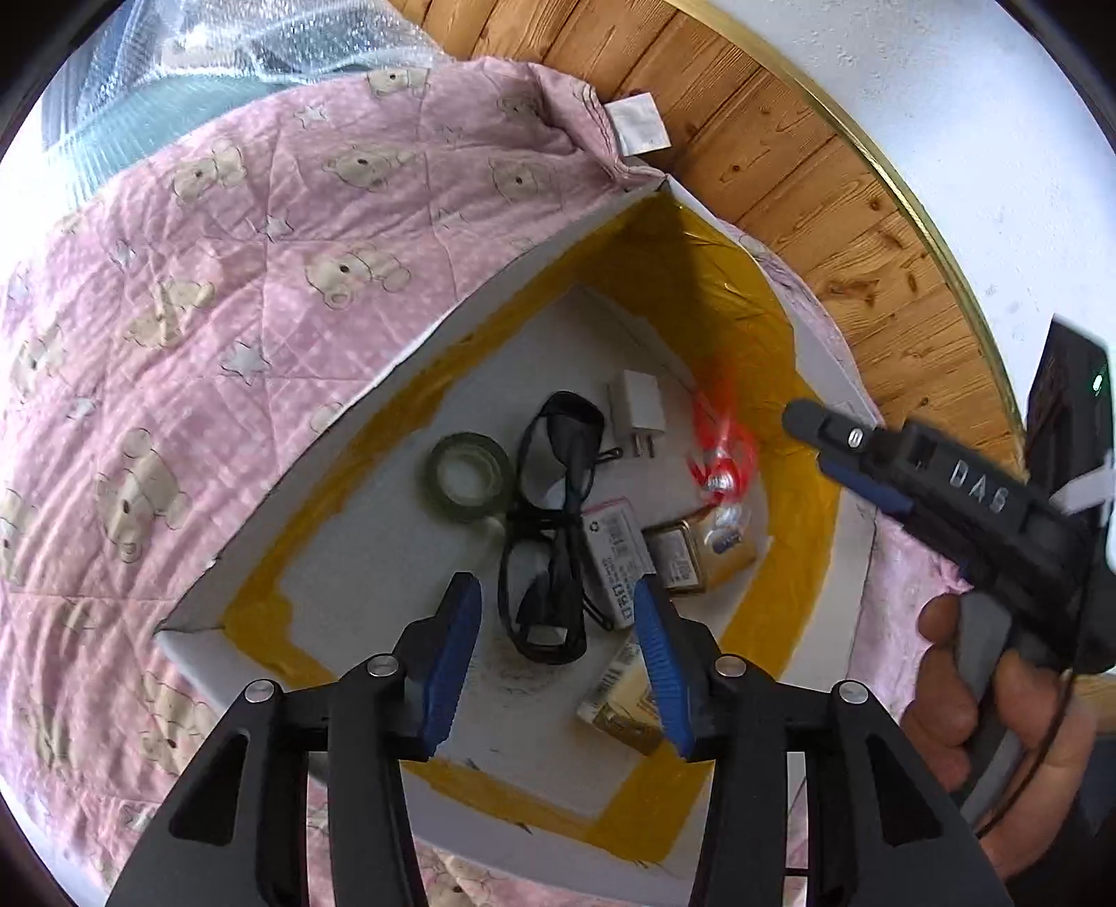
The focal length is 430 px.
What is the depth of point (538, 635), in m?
0.205
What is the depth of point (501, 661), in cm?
20.8
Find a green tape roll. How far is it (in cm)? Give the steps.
Position in the image: (466, 474)
Edges: (424, 488), (511, 465)
Size in pixels = √((511 - 424)² + (488 - 465)²) = 90 px
Real size ≈ 4.8 cm
Distance from the camera = focal length × real size / size in pixels = 430 × 4.8 / 90 = 22.9 cm
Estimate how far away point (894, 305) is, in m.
0.318
